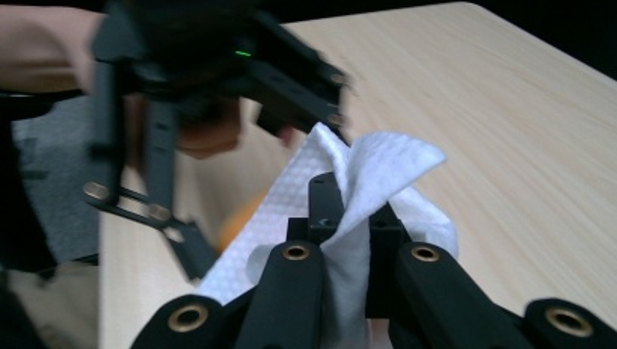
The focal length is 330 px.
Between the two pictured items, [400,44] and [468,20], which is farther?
[468,20]

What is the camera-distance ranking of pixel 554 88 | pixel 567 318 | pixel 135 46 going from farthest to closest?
pixel 554 88, pixel 135 46, pixel 567 318

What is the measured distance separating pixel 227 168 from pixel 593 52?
5.173 ft

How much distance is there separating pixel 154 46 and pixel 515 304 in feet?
0.833

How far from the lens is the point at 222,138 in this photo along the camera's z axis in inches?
7.25

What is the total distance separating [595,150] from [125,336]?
1.422 feet

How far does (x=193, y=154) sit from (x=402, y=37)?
0.394 metres

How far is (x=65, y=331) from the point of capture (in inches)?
10.22

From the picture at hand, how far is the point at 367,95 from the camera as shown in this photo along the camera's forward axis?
1.218 ft

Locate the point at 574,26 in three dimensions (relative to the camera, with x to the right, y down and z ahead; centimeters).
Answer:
(101.6, -56.6, 125.0)

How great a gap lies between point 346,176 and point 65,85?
0.219 meters

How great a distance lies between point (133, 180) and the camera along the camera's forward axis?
27.4 centimetres

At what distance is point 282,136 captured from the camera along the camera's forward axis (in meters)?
0.181

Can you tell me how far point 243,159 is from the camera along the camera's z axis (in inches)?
11.70

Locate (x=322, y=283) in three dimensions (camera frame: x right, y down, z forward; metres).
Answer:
(0.003, 0.020, 0.060)

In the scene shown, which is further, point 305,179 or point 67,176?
point 67,176

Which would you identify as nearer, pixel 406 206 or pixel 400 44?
pixel 406 206

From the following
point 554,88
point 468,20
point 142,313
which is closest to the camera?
point 142,313

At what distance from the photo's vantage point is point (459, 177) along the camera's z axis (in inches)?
11.52

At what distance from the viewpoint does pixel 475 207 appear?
0.888 feet

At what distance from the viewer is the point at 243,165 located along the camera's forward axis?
11.51 inches

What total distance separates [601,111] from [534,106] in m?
0.075

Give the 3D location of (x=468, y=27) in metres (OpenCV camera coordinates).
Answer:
(0.248, -0.227, 0.506)
